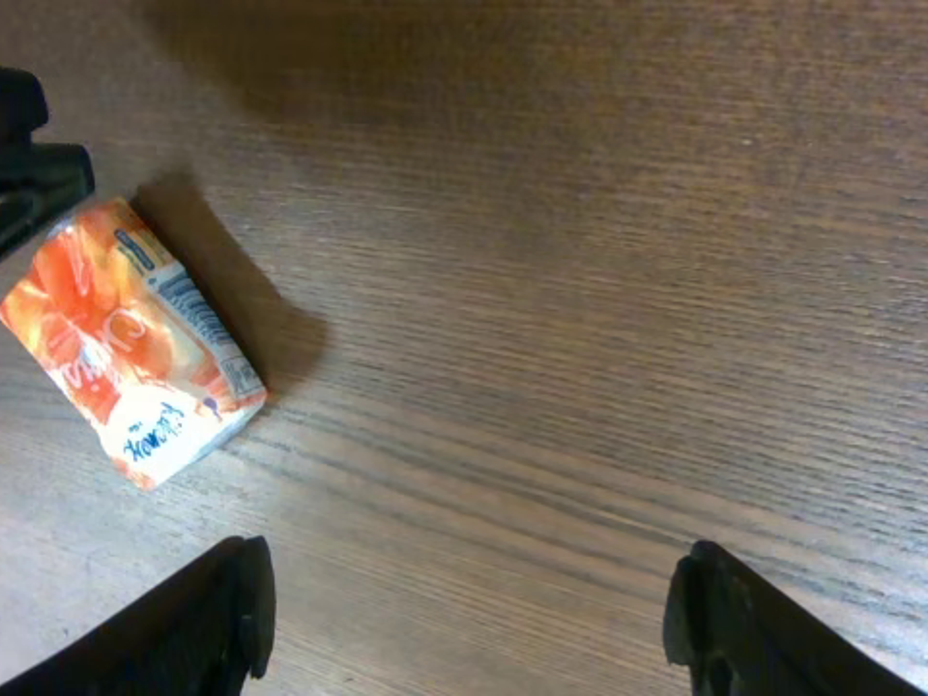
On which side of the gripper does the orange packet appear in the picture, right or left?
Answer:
left
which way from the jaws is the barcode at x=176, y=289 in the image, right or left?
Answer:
left
